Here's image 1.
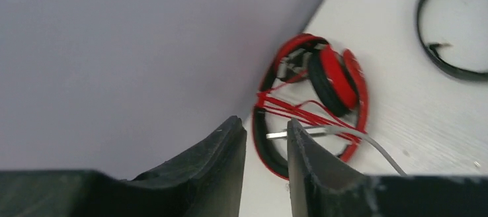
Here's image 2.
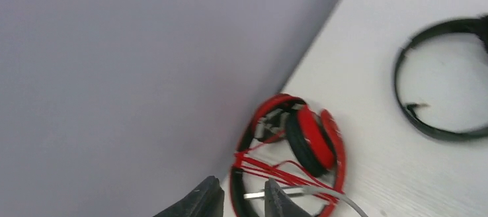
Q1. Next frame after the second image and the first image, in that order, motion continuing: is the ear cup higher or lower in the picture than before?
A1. higher

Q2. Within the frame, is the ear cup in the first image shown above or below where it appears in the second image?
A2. above

